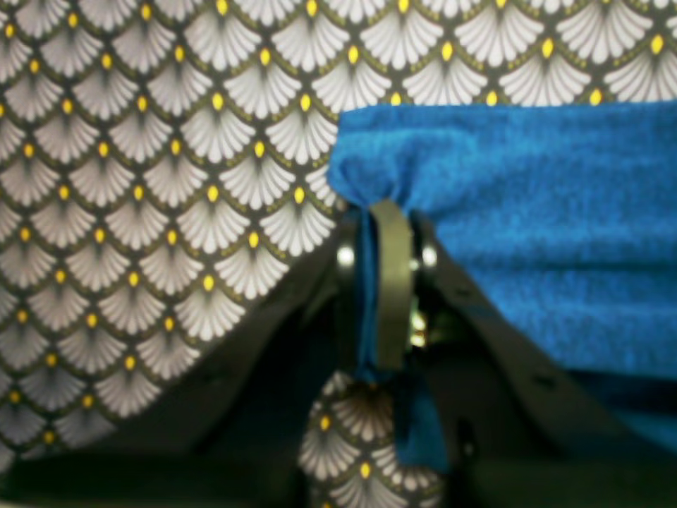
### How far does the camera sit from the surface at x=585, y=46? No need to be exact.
approx. 14 centimetres

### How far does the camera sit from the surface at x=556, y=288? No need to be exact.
approx. 13 centimetres

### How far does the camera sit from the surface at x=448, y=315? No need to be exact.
approx. 8 centimetres

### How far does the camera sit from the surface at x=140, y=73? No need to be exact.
approx. 19 centimetres

